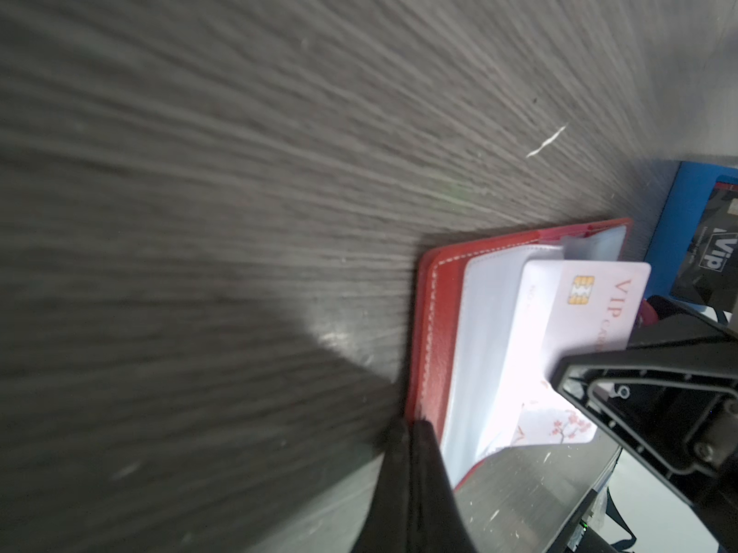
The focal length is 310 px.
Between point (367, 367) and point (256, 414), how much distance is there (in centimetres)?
2.7

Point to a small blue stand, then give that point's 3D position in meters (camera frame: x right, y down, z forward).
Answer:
(689, 227), at (0.247, -0.035, 0.212)

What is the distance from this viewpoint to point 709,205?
0.679 ft

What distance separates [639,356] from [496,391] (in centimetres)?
5.7

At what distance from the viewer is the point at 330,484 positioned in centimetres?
8.6

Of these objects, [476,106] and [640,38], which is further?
[640,38]

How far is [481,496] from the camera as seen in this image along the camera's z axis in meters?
0.164

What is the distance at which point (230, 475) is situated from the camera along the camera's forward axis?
6.6 centimetres

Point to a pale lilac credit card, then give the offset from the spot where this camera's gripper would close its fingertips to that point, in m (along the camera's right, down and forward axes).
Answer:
(592, 306), offset (0.075, -0.037, 0.014)

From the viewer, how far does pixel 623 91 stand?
113 millimetres

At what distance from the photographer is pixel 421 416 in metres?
0.091

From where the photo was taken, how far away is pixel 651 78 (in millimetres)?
126

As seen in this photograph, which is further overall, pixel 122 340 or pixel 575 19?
pixel 575 19

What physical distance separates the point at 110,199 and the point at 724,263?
1.132 ft

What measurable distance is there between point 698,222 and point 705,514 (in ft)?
0.661

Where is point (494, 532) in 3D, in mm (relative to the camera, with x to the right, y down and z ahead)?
(85, 162, 204)

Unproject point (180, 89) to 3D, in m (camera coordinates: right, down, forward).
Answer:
(-0.024, -0.022, 0.041)

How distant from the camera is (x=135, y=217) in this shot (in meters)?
0.043

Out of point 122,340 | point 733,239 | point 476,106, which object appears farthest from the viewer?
point 733,239
